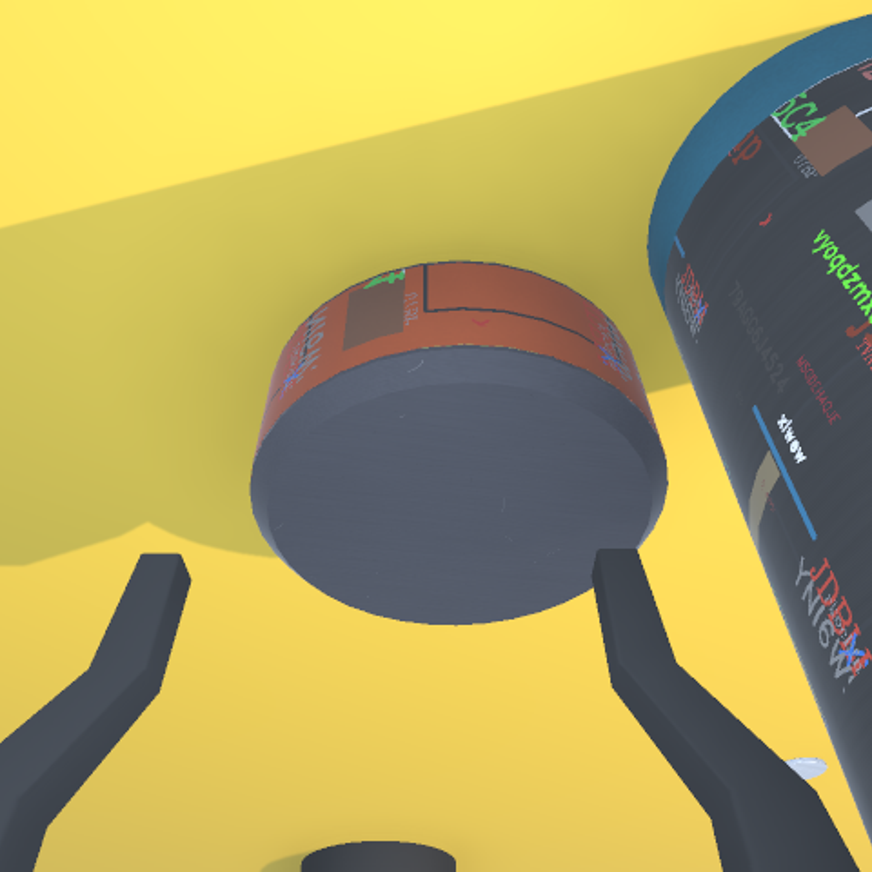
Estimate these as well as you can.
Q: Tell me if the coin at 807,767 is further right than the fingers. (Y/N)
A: Y
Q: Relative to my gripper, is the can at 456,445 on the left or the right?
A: right
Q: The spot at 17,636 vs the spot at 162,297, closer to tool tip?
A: spot at 162,297
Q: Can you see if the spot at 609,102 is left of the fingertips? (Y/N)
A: N
